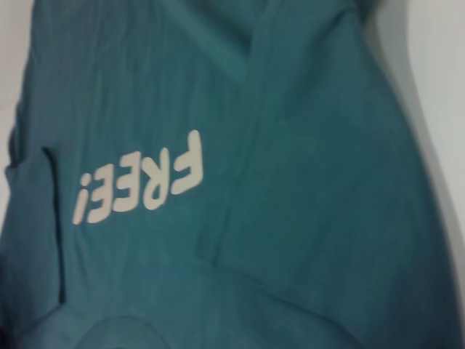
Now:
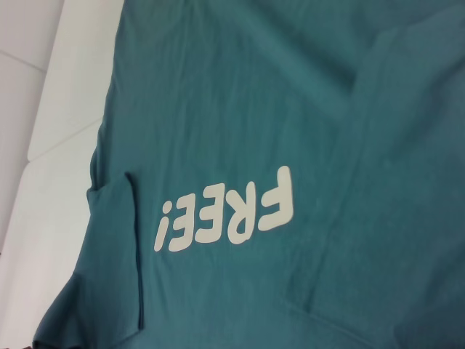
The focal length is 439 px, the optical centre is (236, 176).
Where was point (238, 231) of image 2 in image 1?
[153, 197]
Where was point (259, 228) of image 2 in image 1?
[172, 192]
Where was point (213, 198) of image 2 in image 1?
[129, 167]
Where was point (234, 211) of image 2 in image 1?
[149, 178]
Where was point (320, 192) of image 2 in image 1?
[226, 152]
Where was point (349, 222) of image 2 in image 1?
[251, 178]
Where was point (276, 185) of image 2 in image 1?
[187, 150]
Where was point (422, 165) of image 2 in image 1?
[311, 119]
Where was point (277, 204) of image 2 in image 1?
[188, 168]
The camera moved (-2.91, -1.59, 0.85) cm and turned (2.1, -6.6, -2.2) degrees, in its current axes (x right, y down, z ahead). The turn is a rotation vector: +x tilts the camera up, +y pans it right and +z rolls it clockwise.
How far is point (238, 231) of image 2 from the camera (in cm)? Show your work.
Match in image 1: (153, 197)
Lens distortion: small
Corrected for the turn = (153, 197) rotated by (-2.1, 6.6, 2.2) degrees = (203, 211)
Shift in x = 203 - 238 = -35 px
Pixels from centre = 203 - 236 = -33 px
Depth = (focal length * move right - pixels from centre * move ahead) / shift = (439 * (-2.91) - (-33) * 0.85) / (-35) = (-1277.49 - (-28.05)) / (-35) = -1249.44 / (-35) = 35.7 cm
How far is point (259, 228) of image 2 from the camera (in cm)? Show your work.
Match in image 1: (172, 192)
Lens distortion: small
Corrected for the turn = (172, 192) rotated by (-2.1, 6.6, 2.2) degrees = (222, 206)
Shift in x = 222 - 259 = -37 px
Pixels from centre = 222 - 236 = -14 px
Depth = (focal length * move right - pixels from centre * move ahead) / shift = (439 * (-2.91) - (-14) * 0.85) / (-37) = (-1277.49 - (-11.9)) / (-37) = -1265.59 / (-37) = 34.2 cm
